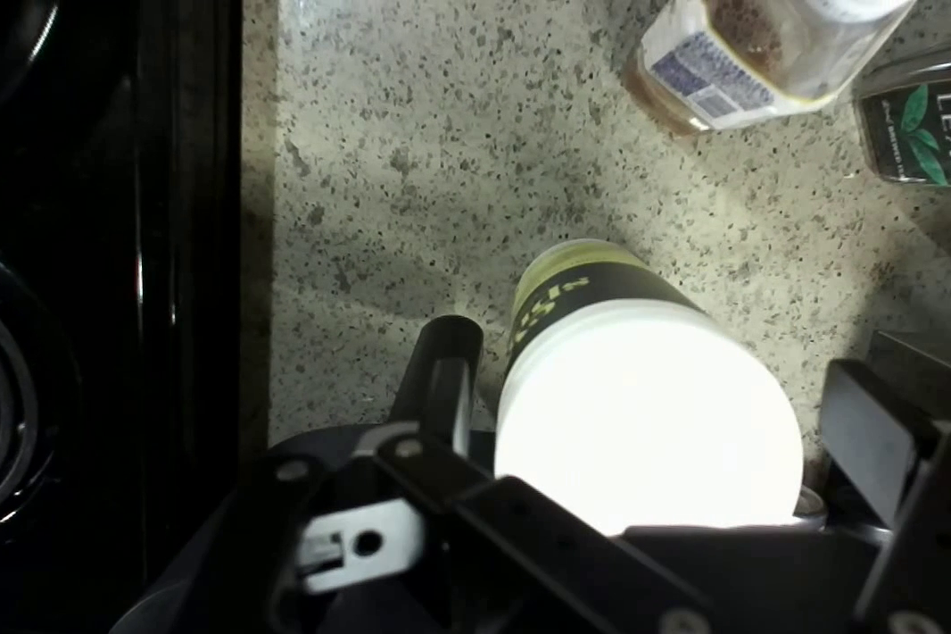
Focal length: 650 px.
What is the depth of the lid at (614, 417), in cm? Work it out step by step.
Real size ≈ 8.0 cm
Opposite edges: (498, 425), (790, 406)
Size in the image = √((790 - 498)² + (425 - 406)²) = 293 px
Distance from the camera = focal length × real size / size in the image = 650 × 8.0 / 293 = 17.7 cm
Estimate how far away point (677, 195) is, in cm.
36.5
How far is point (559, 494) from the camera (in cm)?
17.7
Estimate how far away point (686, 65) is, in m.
0.231
